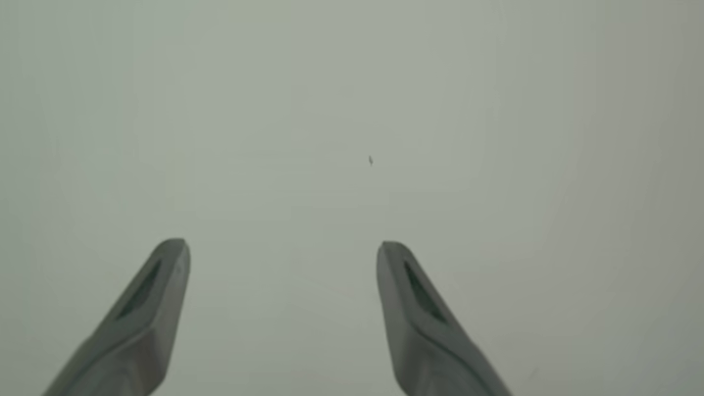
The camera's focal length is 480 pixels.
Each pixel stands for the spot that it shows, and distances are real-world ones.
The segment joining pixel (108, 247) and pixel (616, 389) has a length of 60.5 cm.
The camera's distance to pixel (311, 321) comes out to 54.0 cm.
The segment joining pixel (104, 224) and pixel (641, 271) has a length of 59.3 cm.
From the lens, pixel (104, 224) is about 50.7 cm away.
